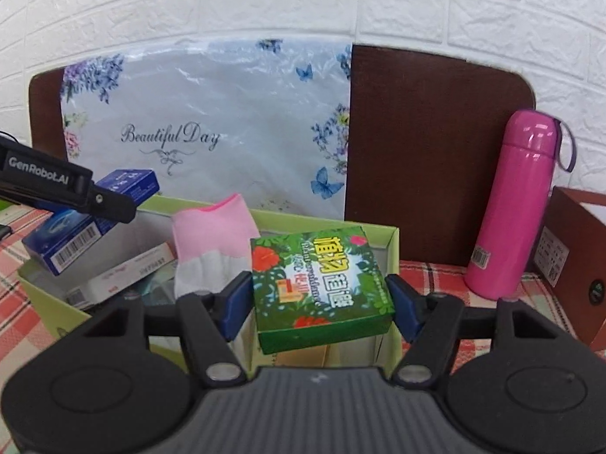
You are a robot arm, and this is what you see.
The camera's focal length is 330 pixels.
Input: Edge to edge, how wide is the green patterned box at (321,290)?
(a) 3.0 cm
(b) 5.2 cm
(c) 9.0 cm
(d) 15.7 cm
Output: b
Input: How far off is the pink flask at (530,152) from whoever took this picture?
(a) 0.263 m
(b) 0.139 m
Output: a
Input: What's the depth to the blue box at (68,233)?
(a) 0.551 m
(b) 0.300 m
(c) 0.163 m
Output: c
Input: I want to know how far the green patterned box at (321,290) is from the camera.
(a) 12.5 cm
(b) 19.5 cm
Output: a
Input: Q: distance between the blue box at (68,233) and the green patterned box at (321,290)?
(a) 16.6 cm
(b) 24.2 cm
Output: a
